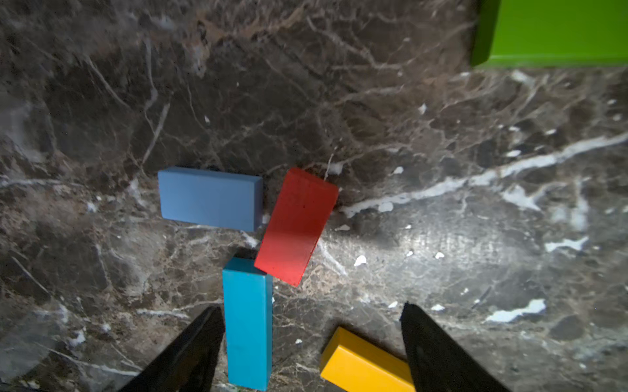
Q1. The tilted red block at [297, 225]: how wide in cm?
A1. 2.9cm

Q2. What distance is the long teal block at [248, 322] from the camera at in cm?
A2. 14.7cm

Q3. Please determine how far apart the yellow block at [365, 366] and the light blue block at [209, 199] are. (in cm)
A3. 13.8cm

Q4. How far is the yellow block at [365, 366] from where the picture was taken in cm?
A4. 14.0cm

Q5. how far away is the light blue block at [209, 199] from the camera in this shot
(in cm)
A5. 12.8cm

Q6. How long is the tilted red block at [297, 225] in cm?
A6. 6.4cm

